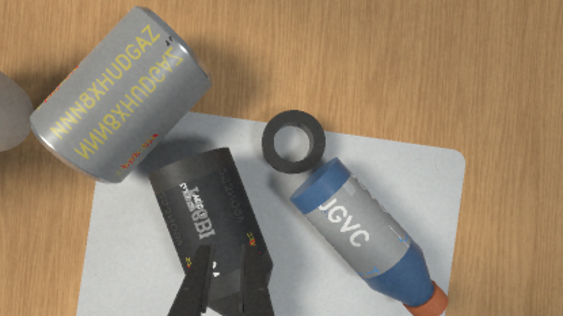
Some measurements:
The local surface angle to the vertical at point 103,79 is 86 degrees.
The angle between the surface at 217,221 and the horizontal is 16 degrees.
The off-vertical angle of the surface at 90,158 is 53 degrees.
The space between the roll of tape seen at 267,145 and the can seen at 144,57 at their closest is 5.2 cm.
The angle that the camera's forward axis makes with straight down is 6 degrees.
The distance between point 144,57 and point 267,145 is 10.8 cm.
